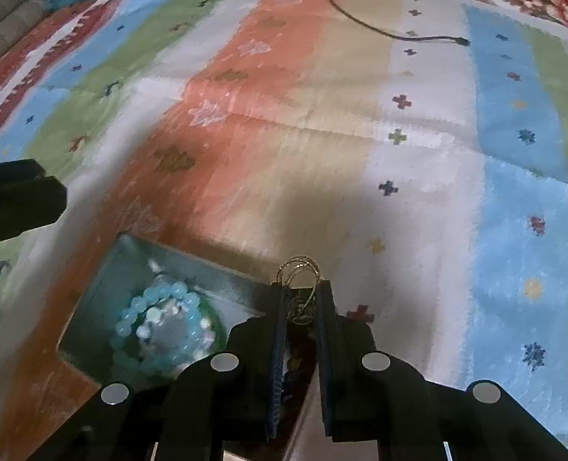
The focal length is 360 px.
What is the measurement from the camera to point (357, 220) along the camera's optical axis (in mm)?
269

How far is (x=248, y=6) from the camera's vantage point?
0.451 m

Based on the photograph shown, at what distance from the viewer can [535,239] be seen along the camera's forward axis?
0.243m

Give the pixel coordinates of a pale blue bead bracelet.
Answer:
(160, 315)

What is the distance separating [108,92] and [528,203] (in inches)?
18.16

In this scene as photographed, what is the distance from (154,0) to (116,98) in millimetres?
289

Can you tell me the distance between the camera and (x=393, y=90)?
339mm

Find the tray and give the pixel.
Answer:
[100, 295]

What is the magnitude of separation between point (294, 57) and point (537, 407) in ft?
1.369

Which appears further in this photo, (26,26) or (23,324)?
(26,26)

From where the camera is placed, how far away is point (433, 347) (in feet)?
0.695

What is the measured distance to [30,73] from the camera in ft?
1.413

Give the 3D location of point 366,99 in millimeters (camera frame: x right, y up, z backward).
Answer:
(82, 131, -332)

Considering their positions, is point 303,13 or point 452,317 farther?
point 303,13

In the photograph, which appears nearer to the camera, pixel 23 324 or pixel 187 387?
pixel 187 387

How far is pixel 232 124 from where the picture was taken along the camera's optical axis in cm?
32.9

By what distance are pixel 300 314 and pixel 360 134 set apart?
22.6 cm

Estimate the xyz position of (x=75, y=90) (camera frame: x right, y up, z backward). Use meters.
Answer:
(-0.279, 0.179, -0.385)

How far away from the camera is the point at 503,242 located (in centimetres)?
24.4
